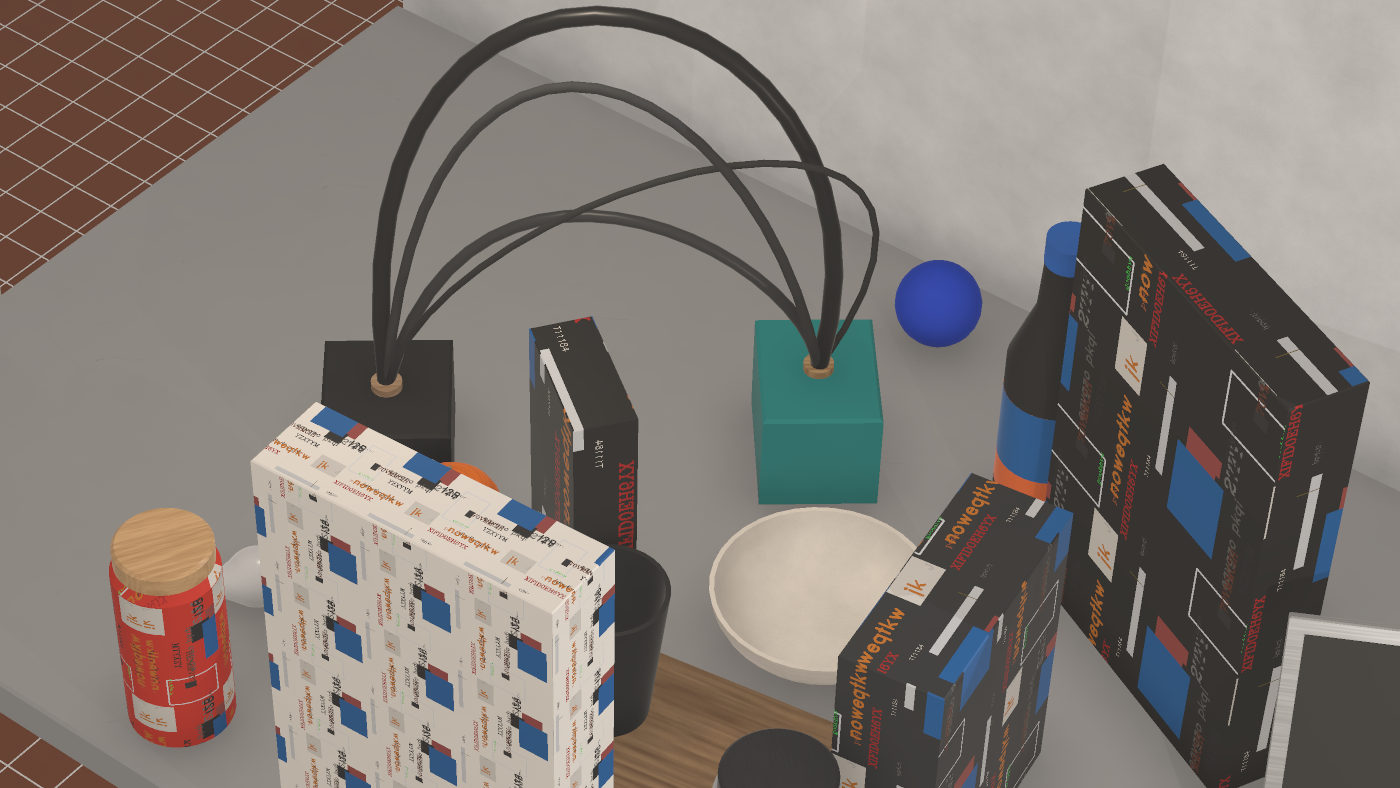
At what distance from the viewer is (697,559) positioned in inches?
82.42

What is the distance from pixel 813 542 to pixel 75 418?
0.480 m

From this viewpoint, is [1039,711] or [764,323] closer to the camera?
[1039,711]

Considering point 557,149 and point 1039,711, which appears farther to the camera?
point 557,149

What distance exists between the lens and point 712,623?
205.5 centimetres

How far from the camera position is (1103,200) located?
187.4cm

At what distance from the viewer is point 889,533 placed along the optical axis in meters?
2.061

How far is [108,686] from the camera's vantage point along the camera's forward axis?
2007mm

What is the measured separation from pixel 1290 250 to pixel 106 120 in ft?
5.788

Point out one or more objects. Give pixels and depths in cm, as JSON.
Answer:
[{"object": "jar", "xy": [172, 627], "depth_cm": 189.8}, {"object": "bowl", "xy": [803, 587], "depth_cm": 207.2}]

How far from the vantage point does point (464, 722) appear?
1.727 m

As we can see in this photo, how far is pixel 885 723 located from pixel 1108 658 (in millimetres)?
290

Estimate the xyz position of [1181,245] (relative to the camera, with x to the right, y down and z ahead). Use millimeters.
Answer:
(260, -80, 1848)

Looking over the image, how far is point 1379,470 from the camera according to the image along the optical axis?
85.76 inches

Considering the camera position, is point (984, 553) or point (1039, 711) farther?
point (1039, 711)

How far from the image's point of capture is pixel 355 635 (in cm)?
173.8

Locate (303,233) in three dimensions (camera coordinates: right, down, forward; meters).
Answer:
(-0.267, -0.108, 2.308)

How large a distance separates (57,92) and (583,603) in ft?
6.849
